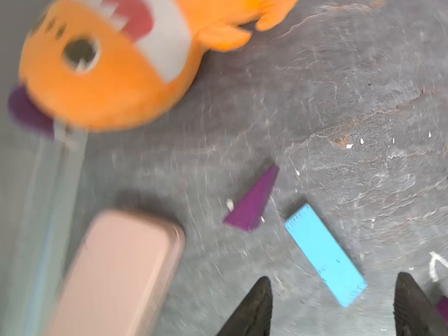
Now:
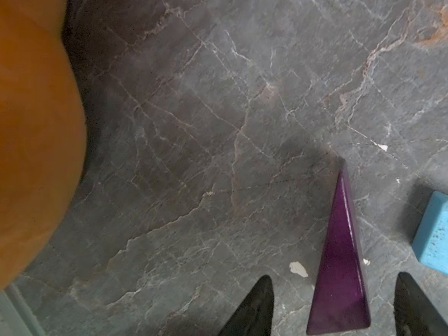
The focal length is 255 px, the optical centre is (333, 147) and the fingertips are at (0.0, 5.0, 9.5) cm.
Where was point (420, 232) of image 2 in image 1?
[292, 216]
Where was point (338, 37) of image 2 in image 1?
[303, 120]
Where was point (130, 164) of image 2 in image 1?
[188, 117]
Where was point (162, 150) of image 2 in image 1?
[206, 118]
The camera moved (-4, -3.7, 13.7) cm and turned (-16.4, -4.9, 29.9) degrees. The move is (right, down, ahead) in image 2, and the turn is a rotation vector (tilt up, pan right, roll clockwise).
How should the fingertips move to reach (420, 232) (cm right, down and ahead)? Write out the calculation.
In image 1: (292, 216)
Lens distortion: small
Corrected for the turn = (292, 216) rotated by (16.4, 4.9, -29.9) degrees = (334, 149)
Parallax in x = 334 - 420 = -86 px
Pixels from centre = 334 - 333 = 1 px
Depth = (focal length * move right - pixels from centre * move ahead) / parallax = (255 * (-4) - 1 * 13.7) / (-86) = (-1020 - 13.7) / (-86) = -1033.7 / (-86) = 12.0 cm
Right of the camera ~ 4.1 cm
Down from the camera ~ 3.8 cm
Offset = (right, down, depth) - fingertips = (4.1, 3.8, 12.0) - (0.0, 5.0, 9.5) = (4.1, -1.2, 2.5) cm
Would the fingertips close on that exact spot? no
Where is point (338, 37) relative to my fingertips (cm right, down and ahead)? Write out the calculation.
In image 1: (303, 120)
Lens distortion: small
Corrected for the turn = (303, 120) rotated by (16.4, 4.9, -29.9) degrees = (293, 60)
Parallax in x = 293 - 338 = -45 px
Pixels from centre = 293 - 333 = -40 px
Depth = (focal length * move right - pixels from centre * move ahead) / parallax = (255 * (-4) - (-40) * 13.7) / (-45) = (-1020 - (-548)) / (-45) = -472 / (-45) = 10.5 cm
Right of the camera ~ 0.2 cm
Down from the camera ~ -4.3 cm
Offset = (right, down, depth) - fingertips = (0.2, -4.3, 10.5) - (0.0, 5.0, 9.5) = (0.2, -9.3, 1.0) cm
Would the fingertips close on that exact spot? no
